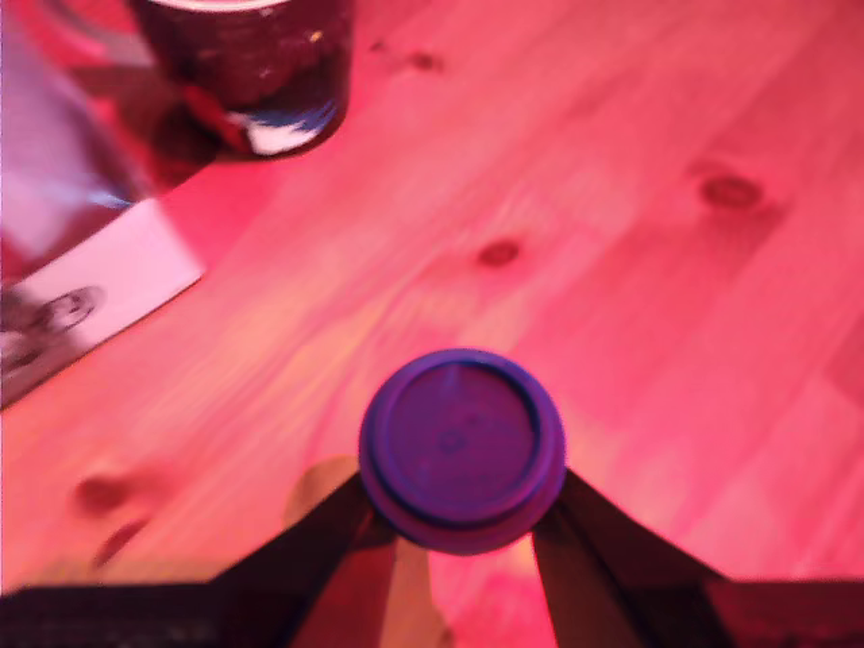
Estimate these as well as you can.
1. Would shifting the bright blue coffee capsule at (463, 466) a little to the right in the picture bring it closer to the mug at (259, 68) there?
no
2. When the bright blue coffee capsule at (463, 466) and the mug at (259, 68) are slid together sideways, which edge of the mug at (259, 68) makes contact, left or right?
right
3. If a point cloud filter discards everything nearer than a cutoff distance, which of the mug at (259, 68) or the bright blue coffee capsule at (463, 466) could survive while the other is cut?
the mug
